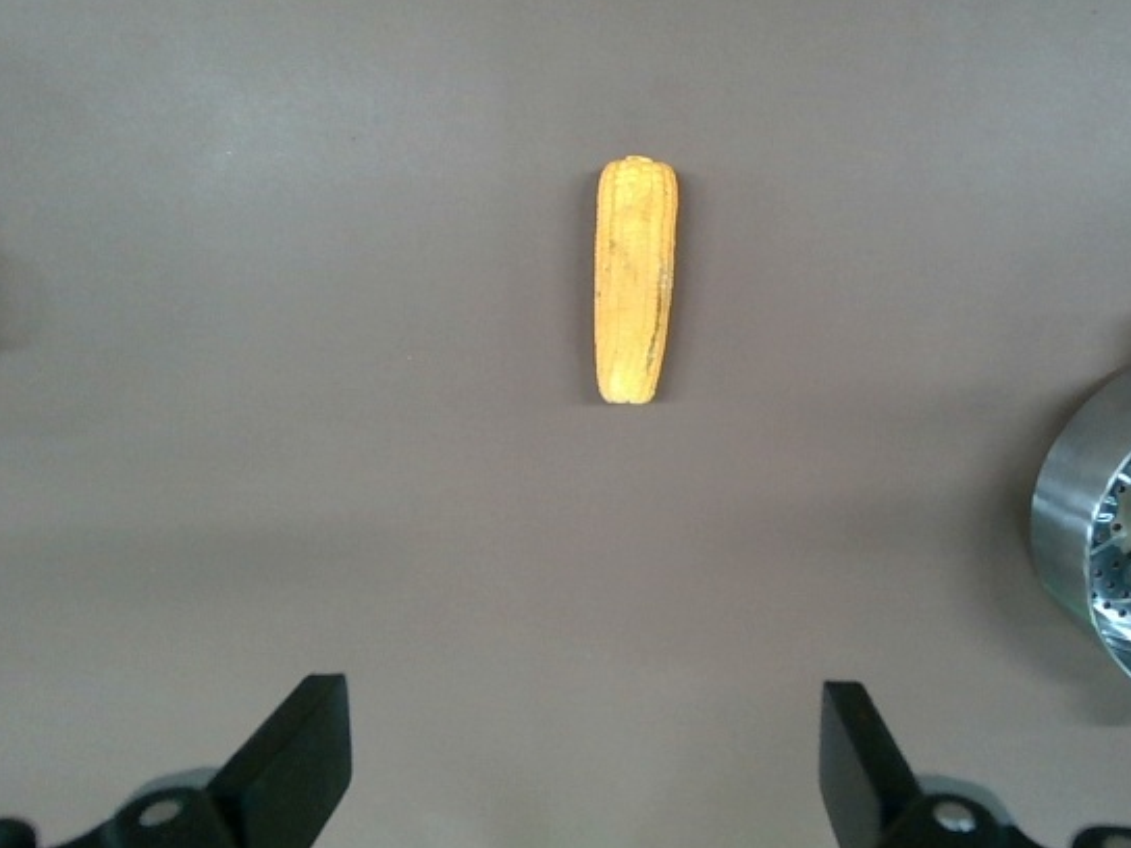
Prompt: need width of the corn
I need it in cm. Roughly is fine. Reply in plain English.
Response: The width across the corn works out to 5 cm.

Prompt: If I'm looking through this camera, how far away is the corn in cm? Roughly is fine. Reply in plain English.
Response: Measured from the camera, the corn is 49 cm away.

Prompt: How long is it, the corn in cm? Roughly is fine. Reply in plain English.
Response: The overall length of the corn works out to 15 cm.

